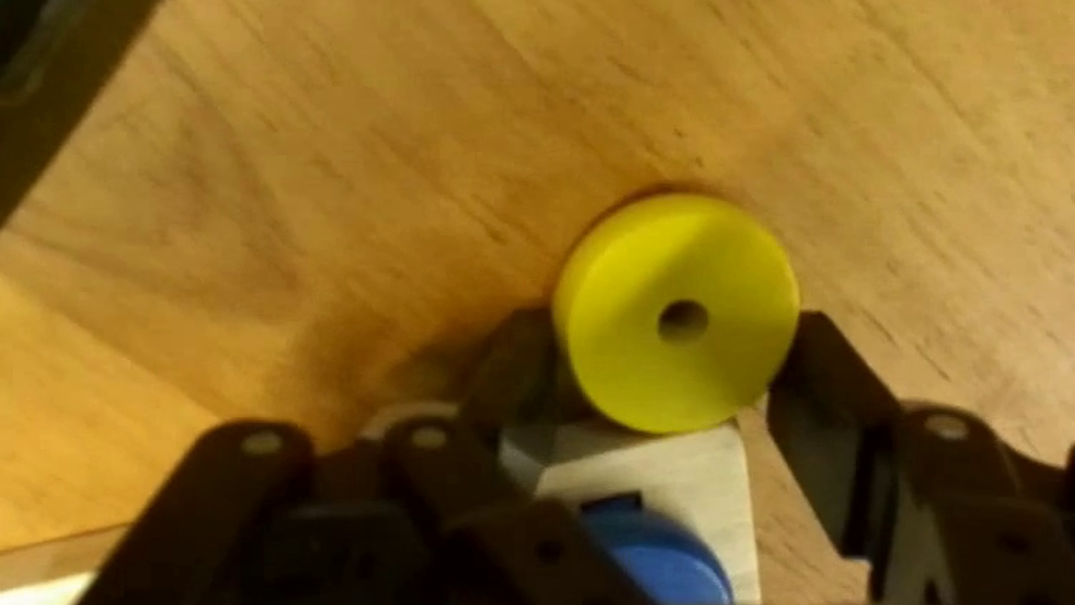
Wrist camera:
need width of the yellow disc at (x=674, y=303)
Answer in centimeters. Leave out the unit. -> 3.6
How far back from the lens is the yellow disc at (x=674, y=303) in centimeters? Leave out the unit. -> 16.3
